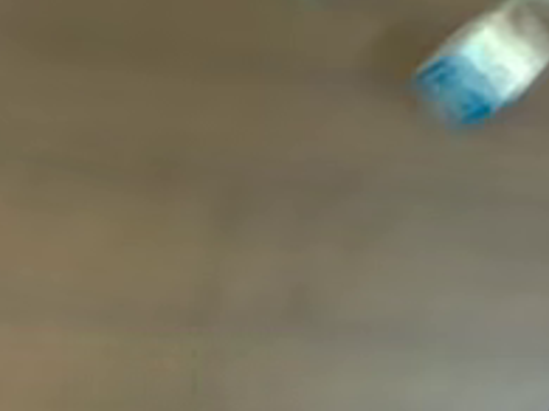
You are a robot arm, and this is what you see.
Along the camera's viewing axis, the spot at pixel 178,353 is 317mm out.
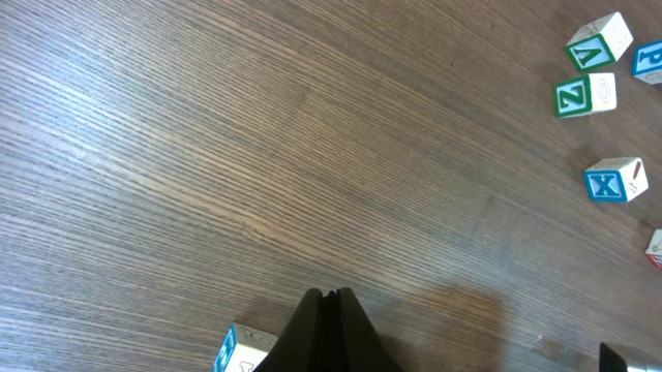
Along the camera's viewing axis, the spot at pixel 143,259 is 182mm out.
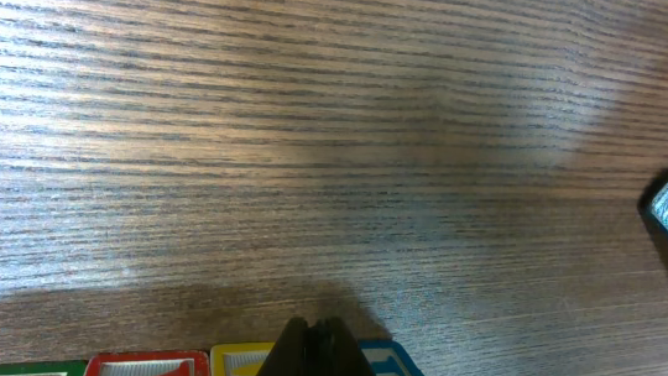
Along the camera's viewing axis, the spot at pixel 1,343 is 93mm out.
